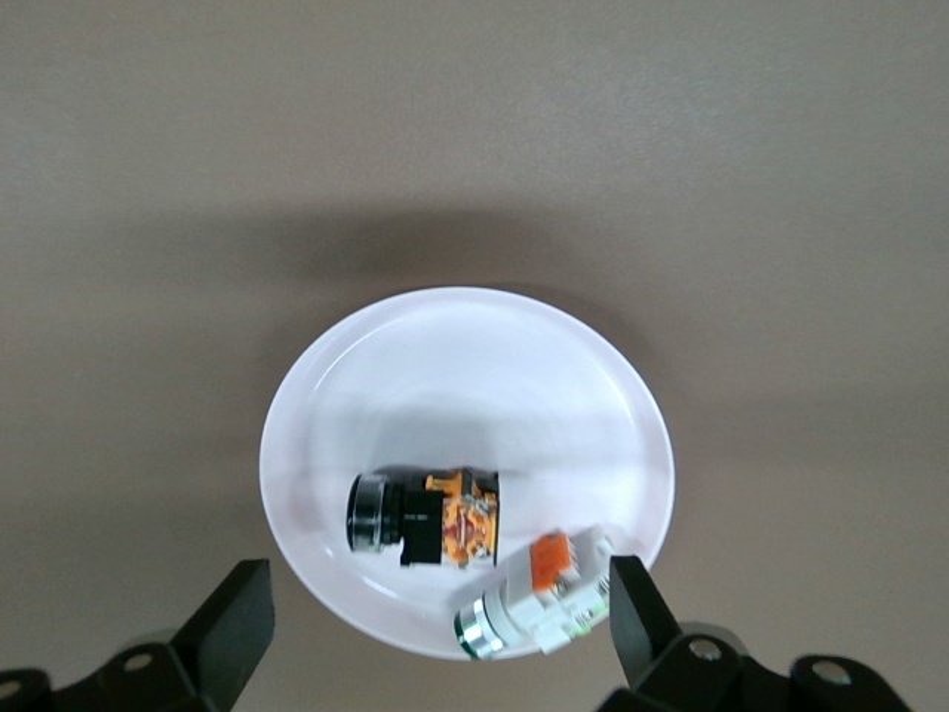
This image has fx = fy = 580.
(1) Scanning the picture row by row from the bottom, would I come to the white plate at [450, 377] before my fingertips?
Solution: No.
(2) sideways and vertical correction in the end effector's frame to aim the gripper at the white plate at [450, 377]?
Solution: The gripper should go 0.1 cm left and 4.0 cm up.
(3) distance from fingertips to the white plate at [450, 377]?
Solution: About 10.8 cm straight-line.
